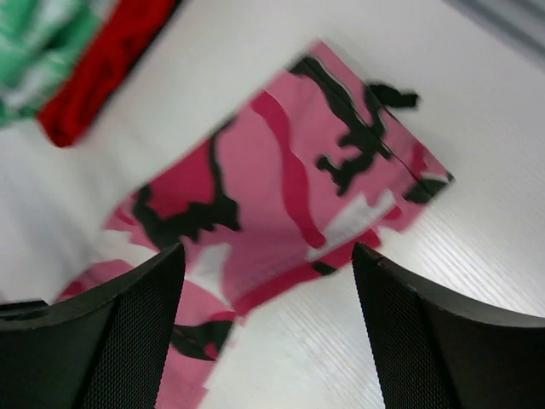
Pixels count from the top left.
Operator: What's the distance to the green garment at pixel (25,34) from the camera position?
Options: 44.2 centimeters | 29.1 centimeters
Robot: 29.1 centimeters
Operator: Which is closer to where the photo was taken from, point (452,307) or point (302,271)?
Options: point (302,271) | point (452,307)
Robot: point (452,307)
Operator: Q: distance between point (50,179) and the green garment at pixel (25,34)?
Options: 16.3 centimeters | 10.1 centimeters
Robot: 16.3 centimeters
